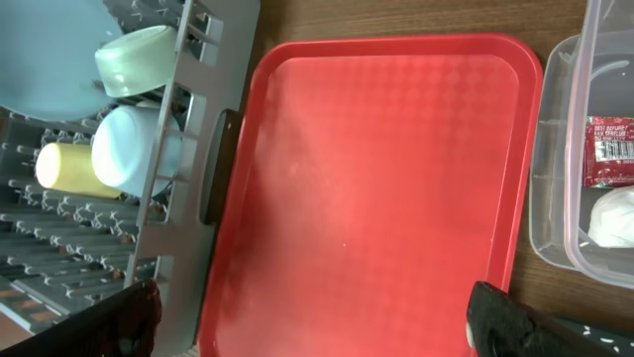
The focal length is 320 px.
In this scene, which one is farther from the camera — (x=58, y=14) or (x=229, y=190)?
(x=58, y=14)

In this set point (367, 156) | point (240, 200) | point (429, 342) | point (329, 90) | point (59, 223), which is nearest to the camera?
point (429, 342)

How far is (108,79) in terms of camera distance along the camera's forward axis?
356 millimetres

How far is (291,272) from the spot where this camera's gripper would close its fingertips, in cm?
26.6

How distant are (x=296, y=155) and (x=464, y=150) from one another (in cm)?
17.4

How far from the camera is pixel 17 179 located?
0.531 m

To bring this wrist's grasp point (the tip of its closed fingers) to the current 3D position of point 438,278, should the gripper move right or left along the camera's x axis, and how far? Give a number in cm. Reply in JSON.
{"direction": "right", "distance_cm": 11.2}

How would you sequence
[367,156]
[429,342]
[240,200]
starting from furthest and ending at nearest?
[240,200] > [367,156] > [429,342]

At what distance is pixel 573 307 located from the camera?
9.69 inches

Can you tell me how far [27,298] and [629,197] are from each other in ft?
1.927

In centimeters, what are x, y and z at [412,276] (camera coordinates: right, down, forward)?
(9.1, 9.2, 29.8)

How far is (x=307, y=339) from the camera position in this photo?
0.332 metres

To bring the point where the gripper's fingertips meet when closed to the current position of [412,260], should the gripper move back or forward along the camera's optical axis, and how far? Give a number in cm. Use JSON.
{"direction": "forward", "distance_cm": 20.5}

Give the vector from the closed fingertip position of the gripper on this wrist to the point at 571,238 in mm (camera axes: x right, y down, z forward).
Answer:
(140, -1, 79)

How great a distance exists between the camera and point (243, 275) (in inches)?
14.84

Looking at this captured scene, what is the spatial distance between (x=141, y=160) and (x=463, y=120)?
33.4 centimetres

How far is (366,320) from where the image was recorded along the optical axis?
31.0cm

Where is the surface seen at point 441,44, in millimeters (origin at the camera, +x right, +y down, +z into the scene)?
(122, -128, 307)

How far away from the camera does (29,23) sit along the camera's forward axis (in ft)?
1.324

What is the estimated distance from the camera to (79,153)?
398mm

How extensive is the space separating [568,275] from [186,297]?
1.260 feet

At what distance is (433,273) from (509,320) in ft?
0.753

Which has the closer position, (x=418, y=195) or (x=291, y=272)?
(x=418, y=195)

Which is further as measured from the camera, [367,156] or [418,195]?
[367,156]

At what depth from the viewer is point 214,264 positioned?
382 millimetres

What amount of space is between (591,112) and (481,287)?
248 millimetres

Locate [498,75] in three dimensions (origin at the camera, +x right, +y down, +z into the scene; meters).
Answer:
(0.168, -0.092, 0.291)
